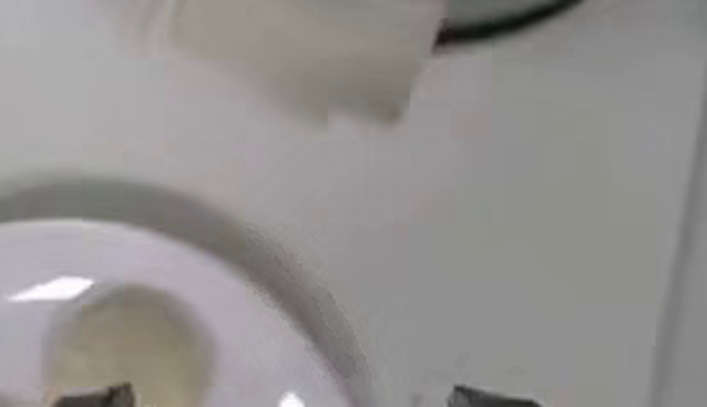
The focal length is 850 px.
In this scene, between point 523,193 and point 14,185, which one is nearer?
point 14,185

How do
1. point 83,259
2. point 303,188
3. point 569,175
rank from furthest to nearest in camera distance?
point 569,175 > point 303,188 > point 83,259

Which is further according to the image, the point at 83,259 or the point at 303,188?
the point at 303,188

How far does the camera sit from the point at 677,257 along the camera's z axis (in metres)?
0.543

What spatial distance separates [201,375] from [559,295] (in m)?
0.218

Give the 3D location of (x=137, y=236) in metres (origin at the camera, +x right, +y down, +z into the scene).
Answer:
(-0.109, 0.017, 0.415)

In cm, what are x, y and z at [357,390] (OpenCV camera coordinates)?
(0.1, 10.3, 46.9)

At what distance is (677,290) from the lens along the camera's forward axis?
54.1cm

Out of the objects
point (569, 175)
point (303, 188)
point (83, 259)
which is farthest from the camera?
point (569, 175)

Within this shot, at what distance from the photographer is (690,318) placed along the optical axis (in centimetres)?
54.1

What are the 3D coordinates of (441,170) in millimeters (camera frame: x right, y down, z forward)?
(49, -19, 497)

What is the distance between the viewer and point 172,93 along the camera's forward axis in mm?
447

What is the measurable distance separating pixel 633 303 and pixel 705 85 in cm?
14.8

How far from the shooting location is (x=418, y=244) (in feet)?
1.600

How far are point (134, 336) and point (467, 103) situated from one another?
23.2cm

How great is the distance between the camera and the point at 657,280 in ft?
1.763

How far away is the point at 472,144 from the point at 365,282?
0.104 meters

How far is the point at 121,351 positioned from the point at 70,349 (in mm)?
26

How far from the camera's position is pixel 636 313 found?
531 millimetres

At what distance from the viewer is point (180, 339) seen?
42.8cm

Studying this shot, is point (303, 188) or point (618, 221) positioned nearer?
point (303, 188)

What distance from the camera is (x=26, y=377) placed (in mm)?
406

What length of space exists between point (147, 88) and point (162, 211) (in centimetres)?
6.6
